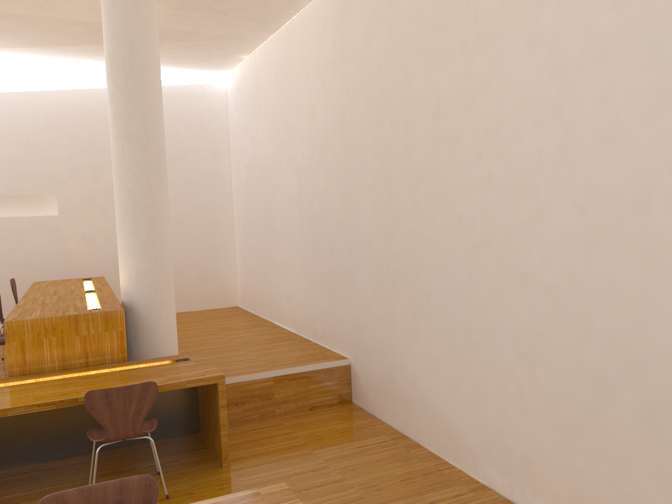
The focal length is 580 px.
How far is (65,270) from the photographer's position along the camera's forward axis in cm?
735

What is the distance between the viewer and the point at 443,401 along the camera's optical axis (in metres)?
3.68

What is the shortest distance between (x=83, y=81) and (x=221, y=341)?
405 cm

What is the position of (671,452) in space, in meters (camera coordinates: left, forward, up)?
(-1.31, 2.27, -0.78)

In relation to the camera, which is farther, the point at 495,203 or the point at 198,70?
the point at 198,70

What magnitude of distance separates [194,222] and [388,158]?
4.50 metres

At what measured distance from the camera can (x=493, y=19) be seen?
3028 millimetres

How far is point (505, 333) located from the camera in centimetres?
311

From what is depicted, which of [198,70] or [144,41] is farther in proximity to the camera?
[198,70]

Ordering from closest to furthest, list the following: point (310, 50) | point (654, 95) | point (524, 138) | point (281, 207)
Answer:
point (654, 95) → point (524, 138) → point (310, 50) → point (281, 207)

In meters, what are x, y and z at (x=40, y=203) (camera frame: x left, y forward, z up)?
(3.76, 7.40, 0.62)

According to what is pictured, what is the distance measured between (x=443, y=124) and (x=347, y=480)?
7.25ft

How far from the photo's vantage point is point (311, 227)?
555 cm

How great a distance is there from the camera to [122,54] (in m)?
4.54

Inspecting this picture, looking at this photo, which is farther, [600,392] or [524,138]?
[524,138]

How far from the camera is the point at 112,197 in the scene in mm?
7542

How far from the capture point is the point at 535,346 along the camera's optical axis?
2.91m

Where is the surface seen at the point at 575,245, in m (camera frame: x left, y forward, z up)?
(-1.08, 2.63, 0.03)

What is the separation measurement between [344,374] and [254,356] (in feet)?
2.75

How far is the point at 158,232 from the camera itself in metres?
4.70

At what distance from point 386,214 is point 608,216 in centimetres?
192

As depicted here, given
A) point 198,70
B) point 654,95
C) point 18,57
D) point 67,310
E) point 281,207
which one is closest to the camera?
point 654,95

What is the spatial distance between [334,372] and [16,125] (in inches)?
202
